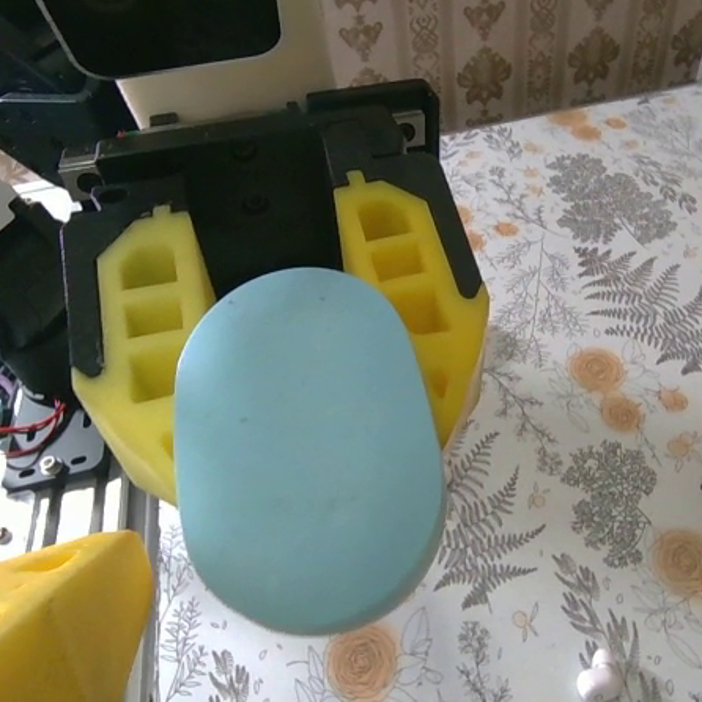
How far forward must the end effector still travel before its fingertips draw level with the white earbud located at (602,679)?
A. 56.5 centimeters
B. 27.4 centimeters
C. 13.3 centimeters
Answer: C
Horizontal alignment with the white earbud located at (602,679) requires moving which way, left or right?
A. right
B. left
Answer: A
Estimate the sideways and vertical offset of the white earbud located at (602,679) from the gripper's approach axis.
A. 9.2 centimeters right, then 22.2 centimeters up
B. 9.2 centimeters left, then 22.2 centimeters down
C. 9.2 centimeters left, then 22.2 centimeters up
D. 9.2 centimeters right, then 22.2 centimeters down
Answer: D
